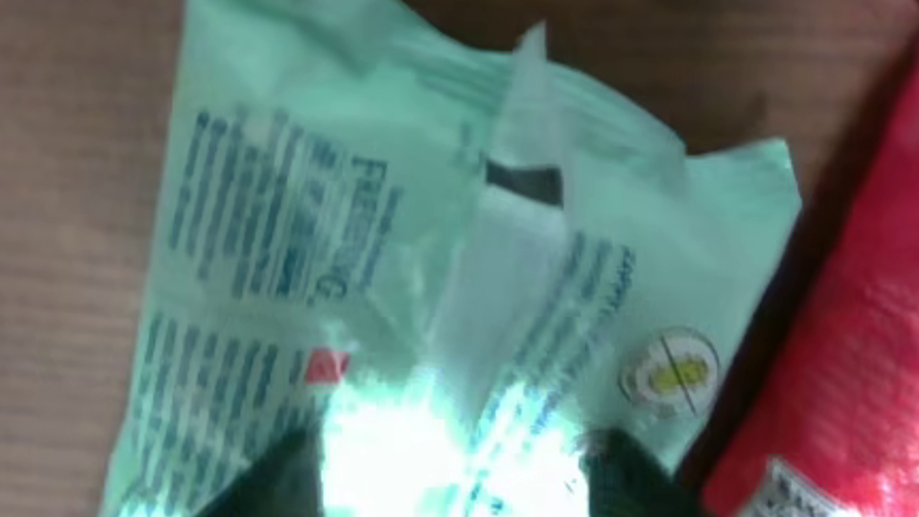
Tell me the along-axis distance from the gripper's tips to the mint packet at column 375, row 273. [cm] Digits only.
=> 0.9
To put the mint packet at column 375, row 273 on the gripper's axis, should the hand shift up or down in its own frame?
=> up
